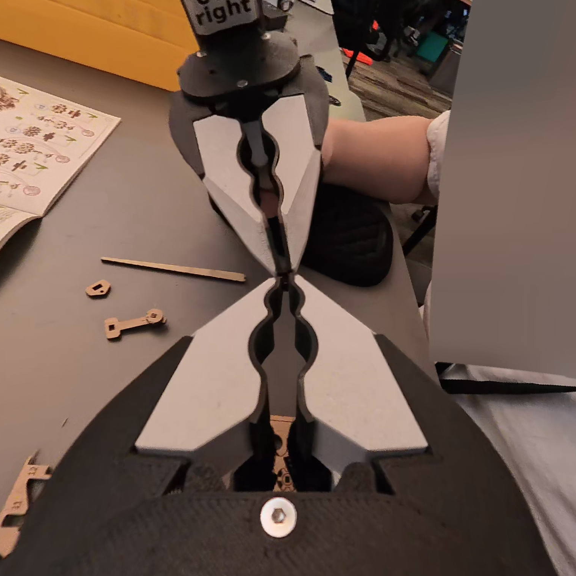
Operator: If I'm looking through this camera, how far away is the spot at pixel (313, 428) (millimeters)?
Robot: 68 mm
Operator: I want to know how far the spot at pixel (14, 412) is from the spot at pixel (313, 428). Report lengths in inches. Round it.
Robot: 7 in
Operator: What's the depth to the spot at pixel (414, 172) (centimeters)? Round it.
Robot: 37 cm
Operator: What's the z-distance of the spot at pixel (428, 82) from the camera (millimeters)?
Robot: 3637 mm
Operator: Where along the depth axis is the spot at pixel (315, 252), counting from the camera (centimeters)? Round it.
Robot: 28 cm
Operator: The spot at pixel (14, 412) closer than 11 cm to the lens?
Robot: No
